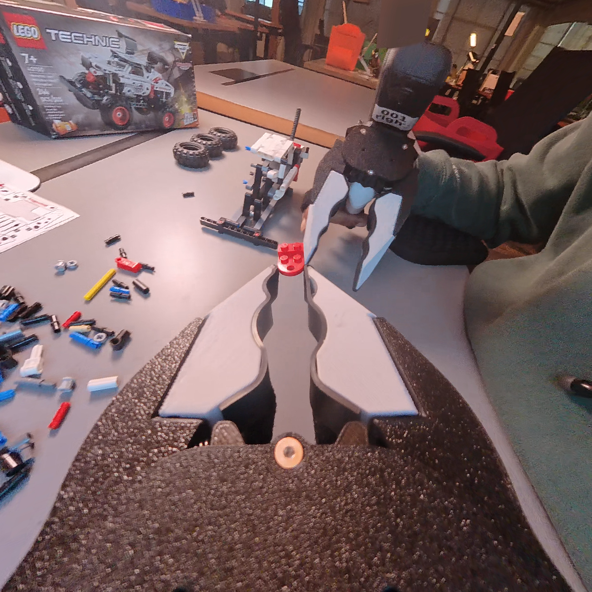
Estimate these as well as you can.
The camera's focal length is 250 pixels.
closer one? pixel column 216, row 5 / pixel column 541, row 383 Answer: Pixel column 541, row 383
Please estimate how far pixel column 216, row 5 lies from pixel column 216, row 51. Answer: ~533 millimeters
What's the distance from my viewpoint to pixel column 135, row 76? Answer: ~415 millimeters
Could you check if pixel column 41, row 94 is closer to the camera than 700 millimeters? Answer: Yes
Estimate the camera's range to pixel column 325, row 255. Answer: ~331 millimeters
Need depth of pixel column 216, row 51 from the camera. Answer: ~2998 millimeters
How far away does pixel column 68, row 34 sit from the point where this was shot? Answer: ~338 millimeters
